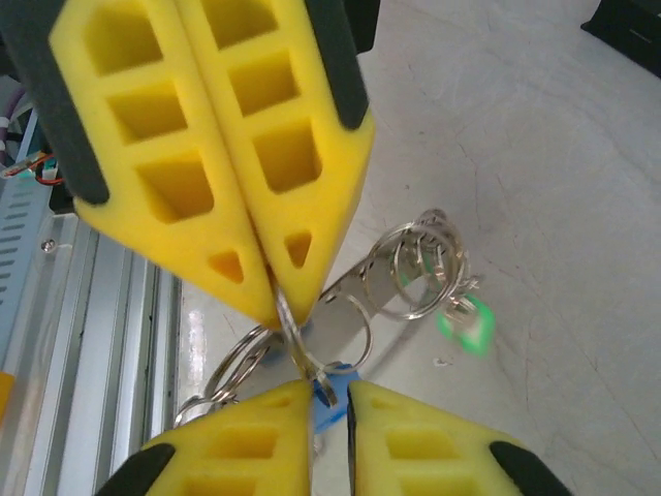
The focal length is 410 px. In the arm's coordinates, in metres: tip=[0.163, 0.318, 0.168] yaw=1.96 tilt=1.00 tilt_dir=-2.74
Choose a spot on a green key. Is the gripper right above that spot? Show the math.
Green key: at (464, 326)
Spot straight below the gripper: (335, 456)
Gap right in the picture ≈ 0.083 m
Gap up in the picture ≈ 0.074 m
Picture right, in the arm's axes = (cos(yaw), sin(yaw)) = (cos(1.96), sin(1.96)) = (-0.379, 0.925)
Picture up, in the arm's axes = (-sin(yaw), cos(yaw)) = (-0.925, -0.379)
Move = gap right × picture right + gap up × picture up = 0.083 × (-0.379, 0.925) + 0.074 × (-0.925, -0.379) = (-0.100, 0.049) m
New position = tip + move = (0.163, 0.318) + (-0.100, 0.049) = (0.063, 0.367) m
Length of the move = √((-0.100)² + 0.049²) = 0.111 m
Lined up (within 0.02 m)? 0.111 ≥ 0.02, so no
